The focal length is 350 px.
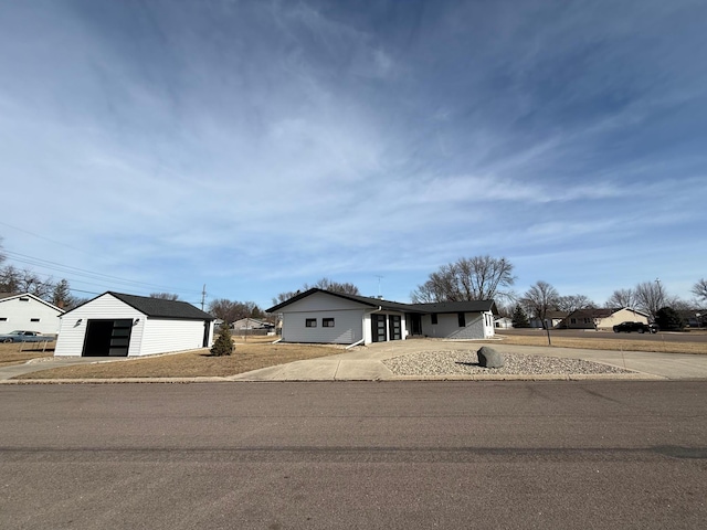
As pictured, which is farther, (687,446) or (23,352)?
(23,352)

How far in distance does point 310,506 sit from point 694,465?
4.92m

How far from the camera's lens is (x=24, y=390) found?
36.4 ft

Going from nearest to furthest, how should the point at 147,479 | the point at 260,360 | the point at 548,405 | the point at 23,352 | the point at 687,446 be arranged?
the point at 147,479
the point at 687,446
the point at 548,405
the point at 260,360
the point at 23,352

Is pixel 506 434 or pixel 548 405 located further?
pixel 548 405

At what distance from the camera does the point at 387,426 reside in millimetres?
6449

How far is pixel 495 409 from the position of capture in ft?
24.9

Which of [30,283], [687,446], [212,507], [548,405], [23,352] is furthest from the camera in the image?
[30,283]

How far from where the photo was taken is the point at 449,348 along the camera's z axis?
21781 mm

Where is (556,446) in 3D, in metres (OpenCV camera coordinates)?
(3.04, 2.72, 5.31)

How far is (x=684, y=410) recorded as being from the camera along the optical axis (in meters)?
7.34

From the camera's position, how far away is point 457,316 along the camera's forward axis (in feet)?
119

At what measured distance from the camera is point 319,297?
28812mm

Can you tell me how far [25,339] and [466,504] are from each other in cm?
5028

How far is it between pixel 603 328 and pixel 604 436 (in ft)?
272

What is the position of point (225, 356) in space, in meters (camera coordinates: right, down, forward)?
(-6.68, 4.77, 18.55)

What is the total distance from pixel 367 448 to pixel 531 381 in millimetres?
7859

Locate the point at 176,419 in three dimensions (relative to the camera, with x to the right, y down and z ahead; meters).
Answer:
(-3.62, 3.15, 7.25)

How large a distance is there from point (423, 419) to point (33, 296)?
5752 centimetres

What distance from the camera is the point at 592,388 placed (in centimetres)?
981

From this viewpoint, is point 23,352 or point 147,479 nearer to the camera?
point 147,479

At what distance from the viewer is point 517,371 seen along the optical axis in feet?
41.1

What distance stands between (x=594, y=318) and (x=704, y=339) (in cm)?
5186
